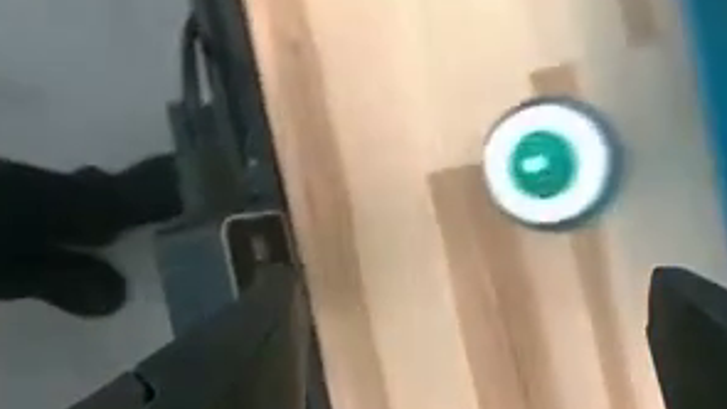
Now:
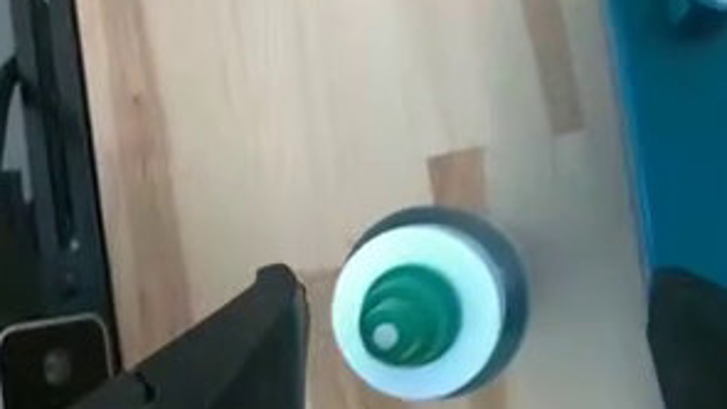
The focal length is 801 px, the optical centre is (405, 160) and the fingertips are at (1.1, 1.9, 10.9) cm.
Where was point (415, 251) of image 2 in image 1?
[544, 121]
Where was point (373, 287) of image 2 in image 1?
[518, 144]
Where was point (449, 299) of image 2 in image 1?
[569, 157]
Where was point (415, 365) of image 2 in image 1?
[546, 195]
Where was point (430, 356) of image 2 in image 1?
[557, 189]
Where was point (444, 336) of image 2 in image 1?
[566, 178]
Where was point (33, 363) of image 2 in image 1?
[245, 245]
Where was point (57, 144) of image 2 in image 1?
[232, 84]
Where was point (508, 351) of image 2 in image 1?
[609, 193]
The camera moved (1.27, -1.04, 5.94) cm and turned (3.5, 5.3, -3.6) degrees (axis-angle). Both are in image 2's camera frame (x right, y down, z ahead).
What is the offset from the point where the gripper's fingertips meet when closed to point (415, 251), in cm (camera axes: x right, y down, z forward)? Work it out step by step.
Match in image 1: (544, 121)
Lens distortion: small
Without the rotation = (544, 121) rotated by (-3.5, -5.3, 3.6) degrees = (469, 177)
Shift in y = 177 - 251 = -74 px
Pixels from centre = 177 - 160 = 17 px
Depth = (focal length * move down - pixels from centre * move ahead) / shift = (801 * (-1.04) - 17 * 5.94) / (-74) = (-833.04 - 100.98) / (-74) = -934.02 / (-74) = 12.6 cm
Right of the camera = (x - centre x) * depth / focal length = (415 - 405) * 12.6 / 801 = 0.2 cm
Down from the camera = (y - centre y) * depth / focal length = (251 - 160) * 12.6 / 801 = 1.4 cm
Offset = (right, down, depth) - fingertips = (0.2, 1.4, 12.6) - (1.1, 1.9, 10.9) = (-0.9, -0.5, 1.7) cm
Would closing now pinch that exact spot? no
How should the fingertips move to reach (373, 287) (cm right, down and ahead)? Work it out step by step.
Match in image 1: (518, 144)
Lens distortion: small
Without the rotation = (518, 144) rotated by (-3.5, -5.3, 3.6) degrees = (443, 198)
Shift in y = 198 - 287 = -89 px
Pixels from centre = 198 - 160 = 38 px
Depth = (focal length * move down - pixels from centre * move ahead) / shift = (801 * (-1.04) - 38 * 5.94) / (-89) = (-833.04 - 225.72) / (-89) = -1058.76 / (-89) = 11.9 cm
Right of the camera = (x - centre x) * depth / focal length = (373 - 405) * 11.9 / 801 = -0.5 cm
Down from the camera = (y - centre y) * depth / focal length = (287 - 160) * 11.9 / 801 = 1.9 cm
Offset = (right, down, depth) - fingertips = (-0.5, 1.9, 11.9) - (1.1, 1.9, 10.9) = (-1.6, 0.0, 1.0) cm
Would closing now pinch that exact spot? maybe
